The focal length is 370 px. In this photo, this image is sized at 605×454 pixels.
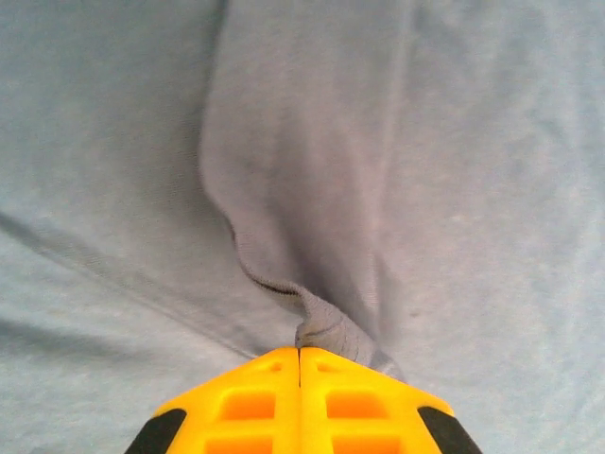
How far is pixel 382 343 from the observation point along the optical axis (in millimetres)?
152

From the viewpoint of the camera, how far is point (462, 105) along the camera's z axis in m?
0.12

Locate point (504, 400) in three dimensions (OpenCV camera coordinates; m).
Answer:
(0.107, 0.089, 0.189)

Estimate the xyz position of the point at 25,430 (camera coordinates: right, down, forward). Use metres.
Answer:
(-0.092, 0.068, 0.124)

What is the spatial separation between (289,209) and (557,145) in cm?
10.6

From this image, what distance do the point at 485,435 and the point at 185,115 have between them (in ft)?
0.71

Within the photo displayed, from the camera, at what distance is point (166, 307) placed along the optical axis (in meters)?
0.12

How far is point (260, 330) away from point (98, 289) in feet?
0.18

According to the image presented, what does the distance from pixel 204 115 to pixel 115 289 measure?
0.197 feet

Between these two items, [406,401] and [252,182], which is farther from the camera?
[252,182]

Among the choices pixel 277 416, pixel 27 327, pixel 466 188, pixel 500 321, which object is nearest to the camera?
pixel 277 416

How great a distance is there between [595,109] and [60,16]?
0.17 m

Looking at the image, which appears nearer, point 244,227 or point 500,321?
point 244,227

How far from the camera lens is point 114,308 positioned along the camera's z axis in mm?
117

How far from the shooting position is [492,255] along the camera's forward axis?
151mm

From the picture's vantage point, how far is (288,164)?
115 mm

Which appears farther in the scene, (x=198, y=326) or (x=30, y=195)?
(x=198, y=326)

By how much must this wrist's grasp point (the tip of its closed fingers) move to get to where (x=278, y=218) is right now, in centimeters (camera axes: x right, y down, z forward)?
(-0.7, -3.8, 2.8)

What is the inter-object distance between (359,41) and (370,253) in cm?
6.9

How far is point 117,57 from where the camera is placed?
0.305 feet

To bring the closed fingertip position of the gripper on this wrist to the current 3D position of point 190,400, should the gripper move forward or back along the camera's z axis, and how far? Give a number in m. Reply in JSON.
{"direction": "back", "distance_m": 0.027}

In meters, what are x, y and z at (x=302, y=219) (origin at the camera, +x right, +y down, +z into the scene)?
(0.002, -0.003, 0.123)

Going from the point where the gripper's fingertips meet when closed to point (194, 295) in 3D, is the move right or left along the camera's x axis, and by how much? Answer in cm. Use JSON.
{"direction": "left", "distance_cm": 3.5}

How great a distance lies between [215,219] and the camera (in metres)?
0.12

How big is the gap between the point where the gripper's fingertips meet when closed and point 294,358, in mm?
12

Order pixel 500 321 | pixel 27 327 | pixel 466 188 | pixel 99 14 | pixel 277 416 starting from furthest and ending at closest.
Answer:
pixel 500 321 > pixel 466 188 > pixel 27 327 > pixel 99 14 > pixel 277 416

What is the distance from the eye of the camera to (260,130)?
0.357 ft
